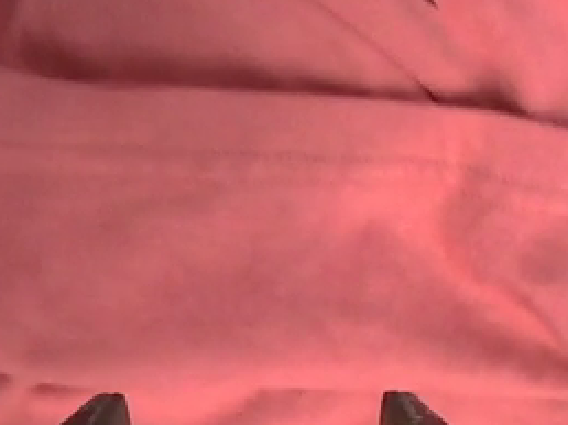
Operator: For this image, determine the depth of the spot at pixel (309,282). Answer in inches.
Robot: 8.0 in
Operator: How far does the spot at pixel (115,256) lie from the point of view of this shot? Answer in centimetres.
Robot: 18.5 cm
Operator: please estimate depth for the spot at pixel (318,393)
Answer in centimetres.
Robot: 22.2 cm
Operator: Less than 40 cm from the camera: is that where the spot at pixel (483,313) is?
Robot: yes
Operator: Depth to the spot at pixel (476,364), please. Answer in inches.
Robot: 8.8 in
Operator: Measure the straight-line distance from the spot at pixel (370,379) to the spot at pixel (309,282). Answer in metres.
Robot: 0.032 m
